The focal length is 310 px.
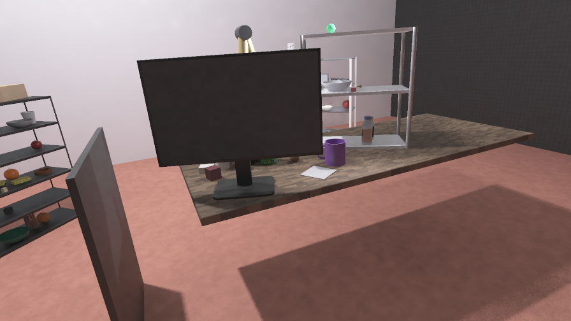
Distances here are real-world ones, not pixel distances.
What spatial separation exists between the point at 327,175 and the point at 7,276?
6.467ft

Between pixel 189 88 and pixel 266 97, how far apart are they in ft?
0.831

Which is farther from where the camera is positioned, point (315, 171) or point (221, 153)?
point (315, 171)

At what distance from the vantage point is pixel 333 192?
8.464 ft

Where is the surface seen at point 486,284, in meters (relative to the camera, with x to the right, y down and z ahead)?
(0.974, 0.600, 1.514)

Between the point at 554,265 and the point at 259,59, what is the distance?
1.807 metres

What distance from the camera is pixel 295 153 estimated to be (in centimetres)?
112.6

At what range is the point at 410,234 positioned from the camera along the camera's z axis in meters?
1.946

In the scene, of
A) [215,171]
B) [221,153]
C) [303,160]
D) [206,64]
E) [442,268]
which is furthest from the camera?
[442,268]

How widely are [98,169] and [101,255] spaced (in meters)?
0.351

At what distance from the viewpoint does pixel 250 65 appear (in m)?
1.019

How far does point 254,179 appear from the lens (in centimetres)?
121.1

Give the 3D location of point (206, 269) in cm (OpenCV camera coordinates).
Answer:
(-44.5, 61.3, 175.4)

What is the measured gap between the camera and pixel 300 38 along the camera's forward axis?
136.8 cm

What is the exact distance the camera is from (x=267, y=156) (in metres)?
1.126

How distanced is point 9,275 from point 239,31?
1921 millimetres

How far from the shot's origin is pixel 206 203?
1067 millimetres

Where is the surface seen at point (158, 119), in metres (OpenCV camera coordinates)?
(-0.431, -0.139, 1.061)

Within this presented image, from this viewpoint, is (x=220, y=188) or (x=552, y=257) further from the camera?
(x=552, y=257)

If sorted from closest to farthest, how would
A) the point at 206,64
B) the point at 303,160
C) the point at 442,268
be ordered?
the point at 206,64
the point at 303,160
the point at 442,268

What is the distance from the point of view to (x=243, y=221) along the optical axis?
223.3 cm

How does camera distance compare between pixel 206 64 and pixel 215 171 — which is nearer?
pixel 206 64

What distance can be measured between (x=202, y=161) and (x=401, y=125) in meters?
1.283
